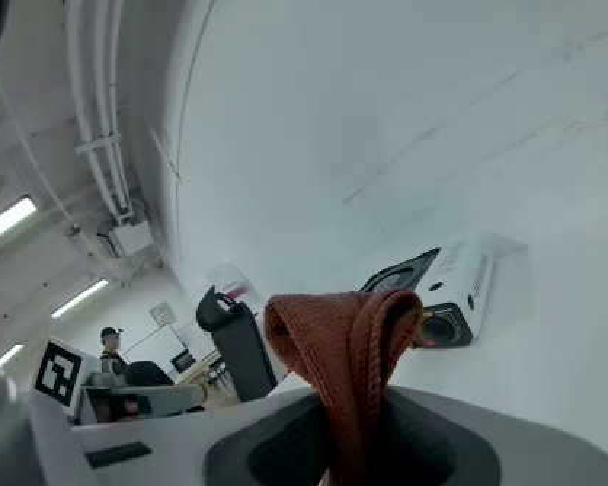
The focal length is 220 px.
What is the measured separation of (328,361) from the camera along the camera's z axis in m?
0.080

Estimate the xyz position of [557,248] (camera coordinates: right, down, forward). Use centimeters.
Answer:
(45.1, -1.2, 23.5)

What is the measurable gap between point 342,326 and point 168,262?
5582 mm

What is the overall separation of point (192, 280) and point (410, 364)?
3.495 meters

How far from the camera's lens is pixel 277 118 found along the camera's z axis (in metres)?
0.724

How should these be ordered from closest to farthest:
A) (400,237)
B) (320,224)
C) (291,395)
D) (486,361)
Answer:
(291,395), (486,361), (400,237), (320,224)

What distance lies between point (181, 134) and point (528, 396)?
1896mm

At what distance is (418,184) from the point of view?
18.45 inches

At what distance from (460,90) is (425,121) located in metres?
0.096

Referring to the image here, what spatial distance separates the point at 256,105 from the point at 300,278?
731 mm

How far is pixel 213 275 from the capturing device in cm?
151.2

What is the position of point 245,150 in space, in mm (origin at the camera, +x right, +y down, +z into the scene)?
(-255, -390, 933)

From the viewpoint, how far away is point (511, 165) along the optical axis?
301 mm

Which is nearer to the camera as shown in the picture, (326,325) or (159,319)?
(326,325)

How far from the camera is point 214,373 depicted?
4051mm

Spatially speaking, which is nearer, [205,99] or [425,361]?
[425,361]

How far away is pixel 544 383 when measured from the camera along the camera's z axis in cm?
10.0

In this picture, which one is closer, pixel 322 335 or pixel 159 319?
pixel 322 335

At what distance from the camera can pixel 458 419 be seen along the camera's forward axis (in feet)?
0.153

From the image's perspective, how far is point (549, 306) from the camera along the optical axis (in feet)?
0.544

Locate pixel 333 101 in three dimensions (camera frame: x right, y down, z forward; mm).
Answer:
(64, -380, 547)

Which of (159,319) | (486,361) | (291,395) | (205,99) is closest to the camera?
(291,395)

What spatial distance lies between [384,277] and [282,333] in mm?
466
